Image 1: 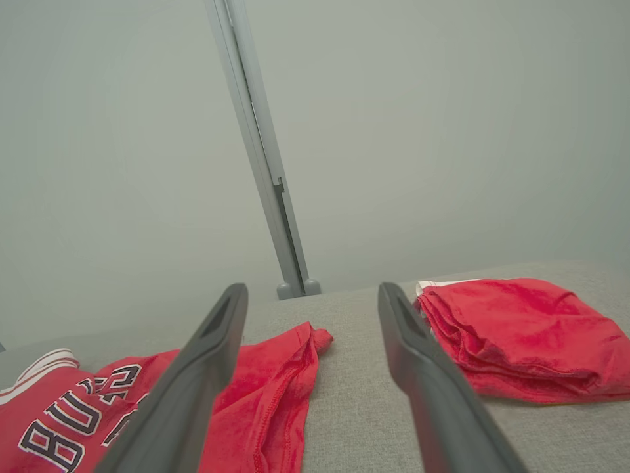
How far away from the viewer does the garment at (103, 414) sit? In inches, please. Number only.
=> 11.3
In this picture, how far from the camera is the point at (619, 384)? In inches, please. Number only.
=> 8.9
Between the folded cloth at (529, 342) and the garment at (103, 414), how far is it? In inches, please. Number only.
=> 15.4
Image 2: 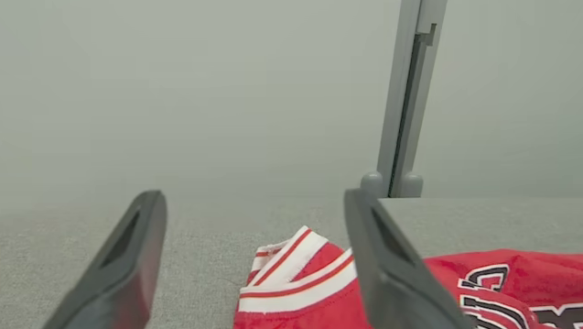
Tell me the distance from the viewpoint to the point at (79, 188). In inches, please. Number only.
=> 31.3
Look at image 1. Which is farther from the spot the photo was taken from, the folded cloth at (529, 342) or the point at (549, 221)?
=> point at (549, 221)
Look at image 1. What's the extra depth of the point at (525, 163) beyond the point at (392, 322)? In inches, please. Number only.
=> 23.8
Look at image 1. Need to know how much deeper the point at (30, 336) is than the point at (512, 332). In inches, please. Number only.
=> 25.9
